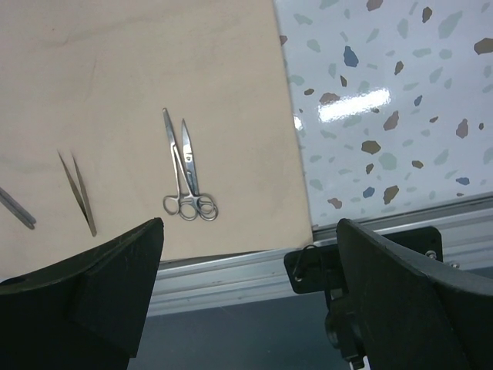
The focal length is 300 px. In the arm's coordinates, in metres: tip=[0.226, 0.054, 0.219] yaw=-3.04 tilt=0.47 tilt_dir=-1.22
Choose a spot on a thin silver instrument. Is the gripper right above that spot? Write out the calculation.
Thin silver instrument: at (8, 200)
Where the gripper would land: (274, 128)
Offset right in the image ≈ -0.377 m
Offset up in the image ≈ -0.114 m
Image right, in the arm's axes = (cos(yaw), sin(yaw)) = (cos(-3.04), sin(-3.04)) = (-0.995, -0.101)
Image up, in the arm's axes = (-sin(yaw), cos(yaw)) = (0.101, -0.995)
Move = offset right × image right + offset up × image up = -0.377 × (-0.995, -0.101) + (-0.114) × (0.101, -0.995) = (0.364, 0.152) m
New position = tip + move = (0.226, 0.054) + (0.364, 0.152) = (0.590, 0.206) m
Length of the move = √(0.364² + 0.152²) = 0.394 m
Lined up (within 0.02 m)? 0.394 ≥ 0.02, so no
